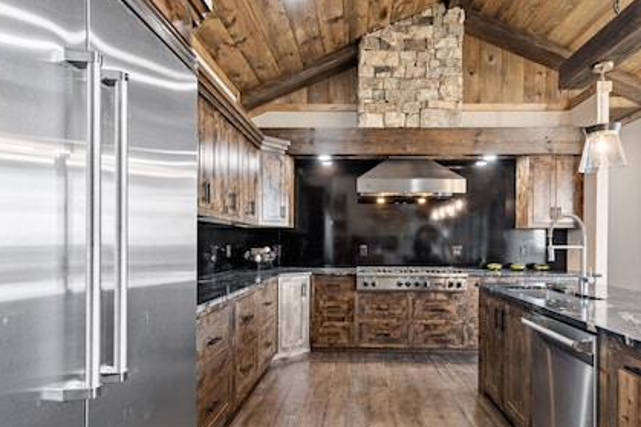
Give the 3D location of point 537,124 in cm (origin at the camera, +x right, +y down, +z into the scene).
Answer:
(271, -109, 555)

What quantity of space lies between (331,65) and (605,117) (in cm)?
305

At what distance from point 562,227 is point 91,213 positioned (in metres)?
5.44

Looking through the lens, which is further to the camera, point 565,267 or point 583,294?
point 565,267

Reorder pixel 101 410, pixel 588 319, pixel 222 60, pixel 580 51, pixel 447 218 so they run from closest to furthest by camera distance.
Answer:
pixel 101 410 < pixel 588 319 < pixel 580 51 < pixel 222 60 < pixel 447 218

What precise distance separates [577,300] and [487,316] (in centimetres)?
90

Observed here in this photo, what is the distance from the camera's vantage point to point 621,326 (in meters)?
1.76

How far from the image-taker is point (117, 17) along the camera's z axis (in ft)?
4.44

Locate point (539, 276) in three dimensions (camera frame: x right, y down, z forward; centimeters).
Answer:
(246, 71, 488)

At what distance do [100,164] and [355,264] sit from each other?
189 inches

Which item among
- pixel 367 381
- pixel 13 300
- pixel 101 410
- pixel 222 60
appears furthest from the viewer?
pixel 222 60

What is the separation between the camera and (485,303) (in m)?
3.41

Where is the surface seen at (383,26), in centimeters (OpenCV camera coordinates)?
(76, -217, 547)

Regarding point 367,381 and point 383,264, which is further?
point 383,264

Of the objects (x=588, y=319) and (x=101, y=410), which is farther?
(x=588, y=319)

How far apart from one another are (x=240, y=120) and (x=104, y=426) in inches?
120

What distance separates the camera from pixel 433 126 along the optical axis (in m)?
5.32

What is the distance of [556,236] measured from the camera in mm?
5490

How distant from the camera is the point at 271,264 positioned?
18.3 ft

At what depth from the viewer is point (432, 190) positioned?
4.96m

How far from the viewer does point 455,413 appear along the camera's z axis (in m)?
3.09

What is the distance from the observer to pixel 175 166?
1736 mm

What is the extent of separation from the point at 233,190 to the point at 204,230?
2.06ft
